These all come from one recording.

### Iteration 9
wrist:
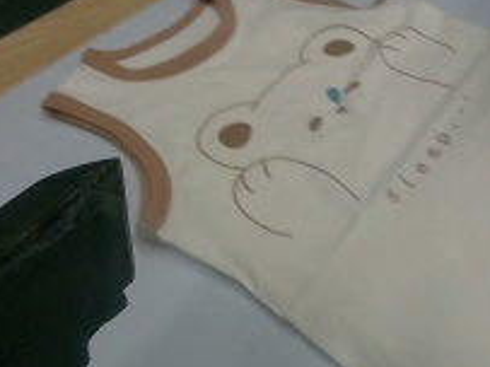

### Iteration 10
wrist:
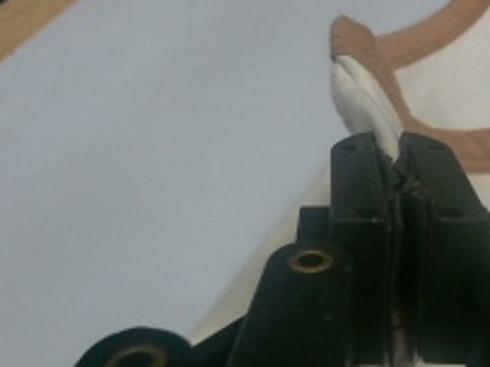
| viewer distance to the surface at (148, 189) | 11.4 inches |
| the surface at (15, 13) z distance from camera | 18.4 inches |
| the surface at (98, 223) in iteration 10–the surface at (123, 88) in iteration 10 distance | 3.8 inches |
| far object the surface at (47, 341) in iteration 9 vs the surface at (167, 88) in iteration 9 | The surface at (167, 88) in iteration 9 |
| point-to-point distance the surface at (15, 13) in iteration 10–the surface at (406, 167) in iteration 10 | 17.8 inches |
